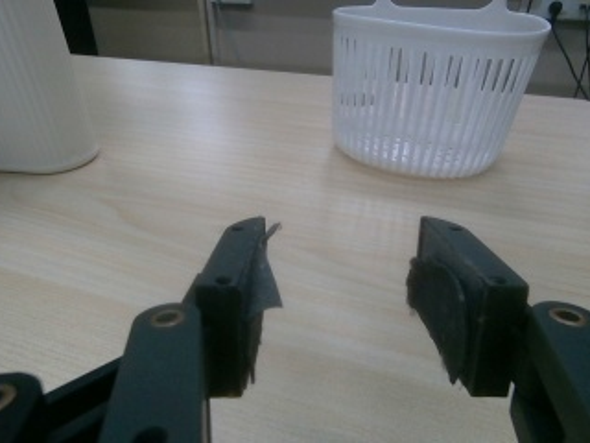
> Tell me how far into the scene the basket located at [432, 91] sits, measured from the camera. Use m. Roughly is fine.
It's about 0.24 m away.
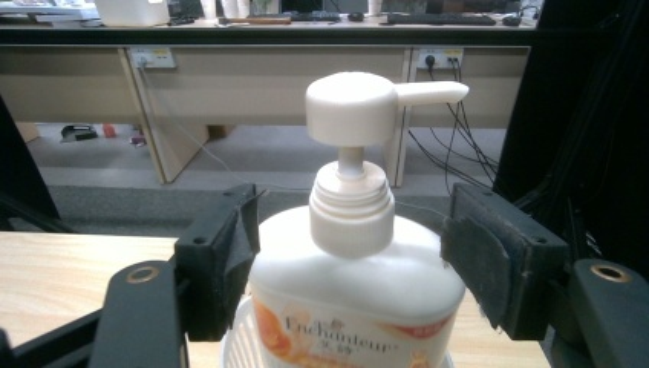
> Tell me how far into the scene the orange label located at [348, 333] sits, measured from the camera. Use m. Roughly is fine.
It's about 0.14 m away.
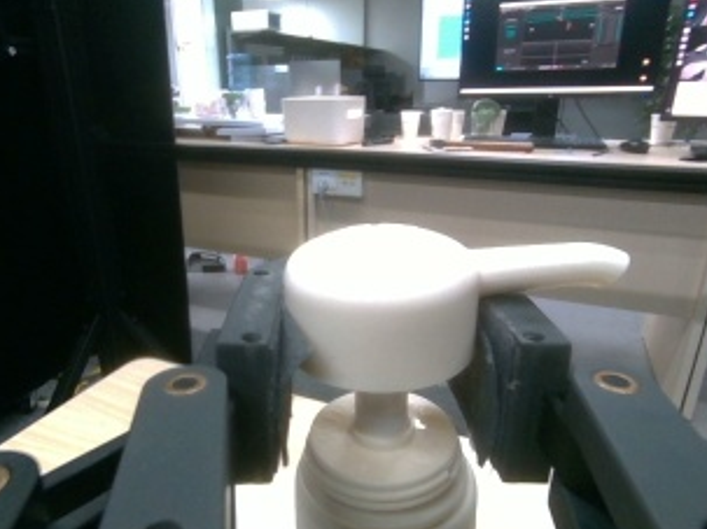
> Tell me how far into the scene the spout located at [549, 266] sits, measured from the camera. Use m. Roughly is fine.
It's about 0.09 m away.
